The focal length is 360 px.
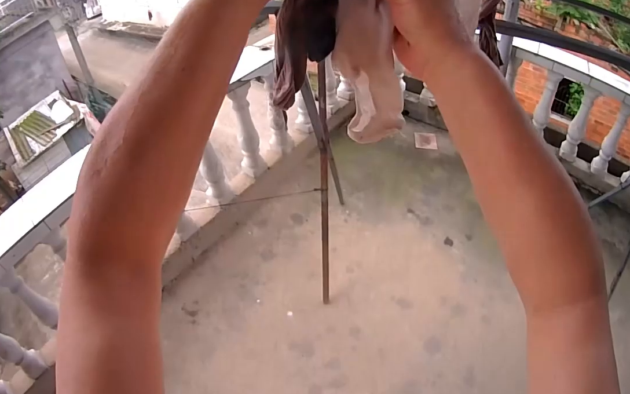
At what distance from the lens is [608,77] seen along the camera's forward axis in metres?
1.335

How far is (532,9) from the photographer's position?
4648mm

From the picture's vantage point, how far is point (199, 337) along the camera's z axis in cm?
145.6

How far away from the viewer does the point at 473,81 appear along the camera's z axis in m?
0.224

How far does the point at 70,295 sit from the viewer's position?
0.592ft

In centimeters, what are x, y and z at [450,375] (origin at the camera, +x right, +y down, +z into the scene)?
(57.0, 75.7, 128.7)

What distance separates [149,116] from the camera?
0.192 m

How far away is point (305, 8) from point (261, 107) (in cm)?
157.6

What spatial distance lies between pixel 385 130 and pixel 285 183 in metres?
1.644

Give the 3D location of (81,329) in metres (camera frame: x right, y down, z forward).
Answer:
(-0.138, 0.082, 0.170)

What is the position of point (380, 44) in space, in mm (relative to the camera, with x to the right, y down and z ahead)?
(54, -123, 266)

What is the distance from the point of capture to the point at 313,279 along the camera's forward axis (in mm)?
1624

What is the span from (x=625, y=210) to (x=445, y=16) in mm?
2734

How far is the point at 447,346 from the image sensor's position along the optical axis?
1.395m

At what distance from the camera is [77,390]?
14.9 centimetres
